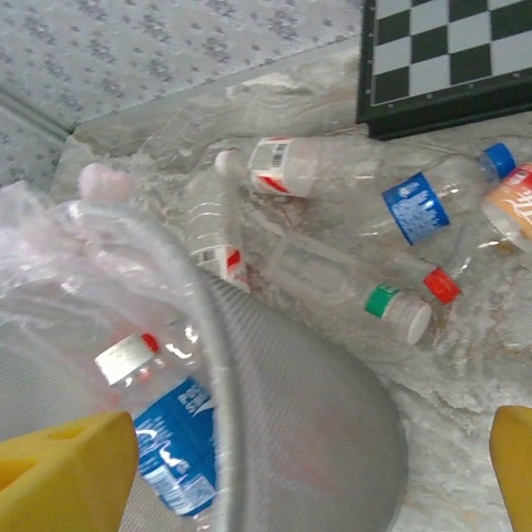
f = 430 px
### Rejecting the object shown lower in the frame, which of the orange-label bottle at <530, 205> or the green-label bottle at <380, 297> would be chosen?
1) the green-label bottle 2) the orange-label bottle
2

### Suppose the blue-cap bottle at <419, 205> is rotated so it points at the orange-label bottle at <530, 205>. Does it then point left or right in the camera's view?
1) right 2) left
1

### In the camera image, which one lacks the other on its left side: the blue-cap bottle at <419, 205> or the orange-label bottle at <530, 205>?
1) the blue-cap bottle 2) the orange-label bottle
1

